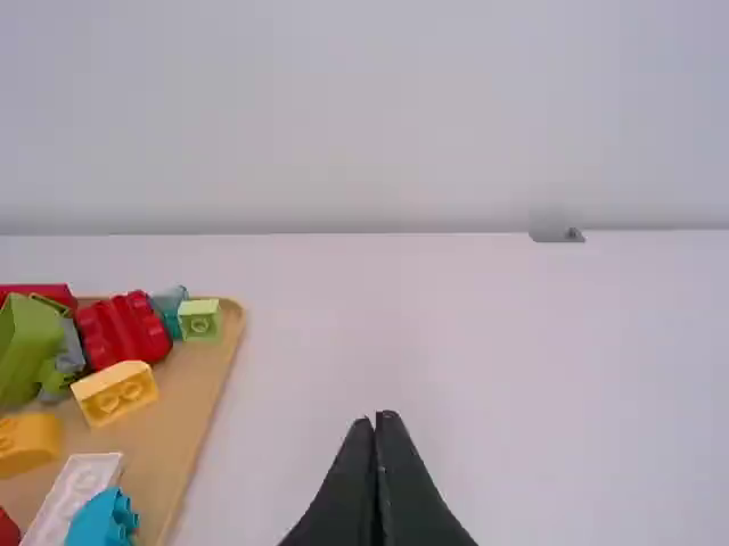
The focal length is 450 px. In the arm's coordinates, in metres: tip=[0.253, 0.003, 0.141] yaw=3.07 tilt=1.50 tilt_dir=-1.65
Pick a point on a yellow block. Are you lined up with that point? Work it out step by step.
Yellow block: pixel (122, 387)
Spot straight below the gripper: below the picture
Error right in the picture ≈ -0.178 m
Error up in the picture ≈ 0.167 m
Picture right, in the arm's axes = (cos(yaw), sin(yaw)) = (cos(3.07), sin(3.07)) = (-0.997, 0.072)
Picture up, in the arm's axes = (-sin(yaw), cos(yaw)) = (-0.072, -0.997)
Move = error right · picture right + error up · picture up = -0.178 · (-0.997, 0.072) + 0.167 · (-0.072, -0.997) = (0.165, -0.179) m
Goal = tip + move = (0.253, 0.003) + (0.165, -0.179) = (0.418, -0.176) m
Distance to move = √(0.165² + (-0.179)²) = 0.243 m
Lined up (within 0.02 m)? 0.243 ≥ 0.02, so no
